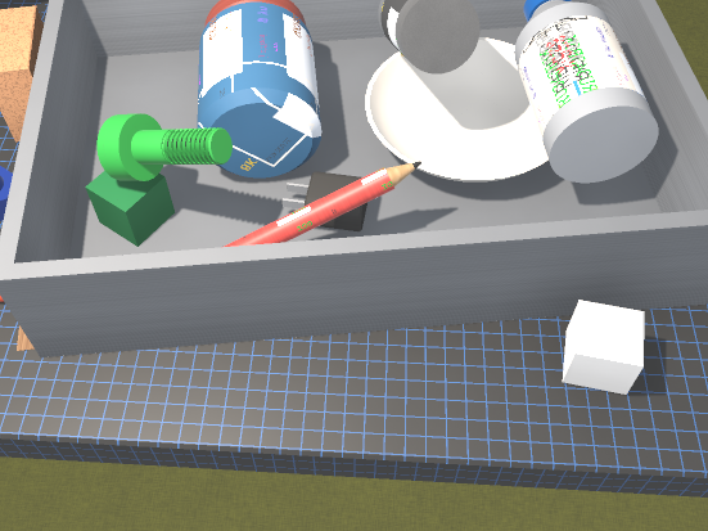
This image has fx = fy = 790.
Q1. Would you say the bolt near column 149, row 147 sits under 100cm away from the camera? (yes/no)
A1. yes

Q2. Can you tell how far the cube near column 604, row 347 is from the camera in cm? Number only.
A2. 40.3

Q3. Along the viewing direction, how far away is the bottle near column 582, row 89 in cm? Number only.
A3. 43.5

Q4. How far back is pixel column 100, row 242 relative to pixel column 85, row 318, as seen by the camera in cm? Number only.
A4. 7.1

Q5. Which of pixel column 325, row 125 or pixel column 691, row 451 is the shorter distance from the camera?
A5. pixel column 691, row 451

